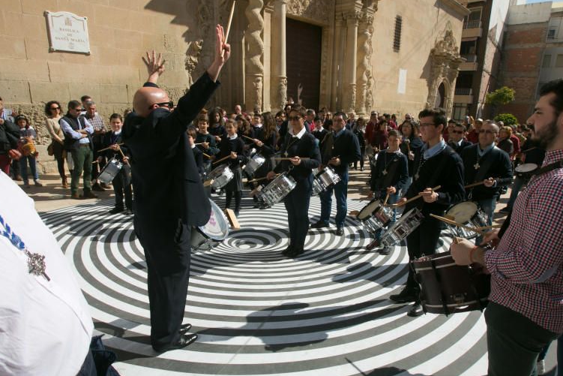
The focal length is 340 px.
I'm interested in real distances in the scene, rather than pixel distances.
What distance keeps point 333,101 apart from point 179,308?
14.0 m

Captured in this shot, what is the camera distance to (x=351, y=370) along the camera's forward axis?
8.77 ft

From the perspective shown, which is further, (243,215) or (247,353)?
(243,215)

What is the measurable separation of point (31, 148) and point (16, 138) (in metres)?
0.32

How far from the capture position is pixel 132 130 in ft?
8.95

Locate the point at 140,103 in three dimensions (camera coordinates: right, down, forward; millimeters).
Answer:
(-1085, -650, 2723)

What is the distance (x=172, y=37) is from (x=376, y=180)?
7731mm

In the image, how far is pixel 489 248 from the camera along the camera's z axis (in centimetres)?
206

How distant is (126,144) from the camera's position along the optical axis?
2701mm

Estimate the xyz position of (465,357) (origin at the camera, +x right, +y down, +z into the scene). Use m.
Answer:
(1.58, 1.46, 2.78)

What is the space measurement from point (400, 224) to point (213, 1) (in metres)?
9.86

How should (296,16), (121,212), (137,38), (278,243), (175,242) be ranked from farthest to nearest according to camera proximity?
(296,16) > (137,38) > (121,212) > (278,243) > (175,242)

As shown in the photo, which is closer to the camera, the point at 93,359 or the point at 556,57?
the point at 93,359

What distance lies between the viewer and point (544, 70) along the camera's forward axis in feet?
120

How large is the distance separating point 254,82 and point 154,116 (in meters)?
9.44

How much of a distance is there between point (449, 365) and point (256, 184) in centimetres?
556

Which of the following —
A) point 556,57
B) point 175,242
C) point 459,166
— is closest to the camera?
point 175,242

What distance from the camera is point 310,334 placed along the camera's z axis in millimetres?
3159

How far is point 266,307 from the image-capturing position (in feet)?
11.9

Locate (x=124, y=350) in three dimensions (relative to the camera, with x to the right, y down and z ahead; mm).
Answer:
(-1340, 1404, 2982)

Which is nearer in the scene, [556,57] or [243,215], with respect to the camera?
[243,215]

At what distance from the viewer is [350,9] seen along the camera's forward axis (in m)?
14.6

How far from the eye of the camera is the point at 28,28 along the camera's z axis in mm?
7940
